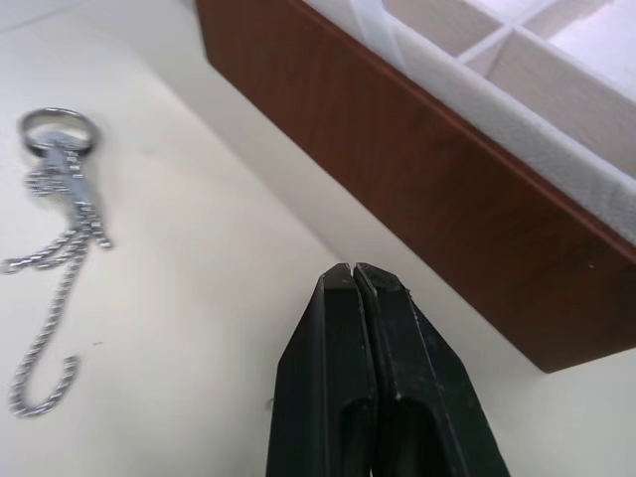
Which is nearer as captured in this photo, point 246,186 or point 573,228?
point 573,228

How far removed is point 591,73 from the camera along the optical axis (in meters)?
0.129

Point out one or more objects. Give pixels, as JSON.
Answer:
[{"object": "chain", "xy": [81, 211]}]

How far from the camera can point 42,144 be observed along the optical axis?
0.130 m

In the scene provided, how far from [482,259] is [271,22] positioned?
92 millimetres

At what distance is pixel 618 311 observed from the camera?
8.1 centimetres

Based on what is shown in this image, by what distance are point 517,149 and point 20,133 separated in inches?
6.21

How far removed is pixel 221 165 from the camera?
142 millimetres

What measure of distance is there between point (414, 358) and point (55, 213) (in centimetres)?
12.4

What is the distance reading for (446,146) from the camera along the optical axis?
0.301 ft

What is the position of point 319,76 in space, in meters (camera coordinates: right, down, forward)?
(0.000, -0.047, 0.113)

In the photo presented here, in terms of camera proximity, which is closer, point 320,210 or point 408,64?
point 408,64

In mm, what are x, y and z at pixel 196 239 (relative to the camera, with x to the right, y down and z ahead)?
(-40, 0, 127)

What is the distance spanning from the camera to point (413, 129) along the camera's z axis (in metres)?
0.097

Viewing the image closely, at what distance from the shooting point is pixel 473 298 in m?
0.117

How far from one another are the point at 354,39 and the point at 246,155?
0.203 ft

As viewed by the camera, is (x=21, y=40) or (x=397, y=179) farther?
(x=21, y=40)

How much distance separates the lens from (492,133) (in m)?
0.083
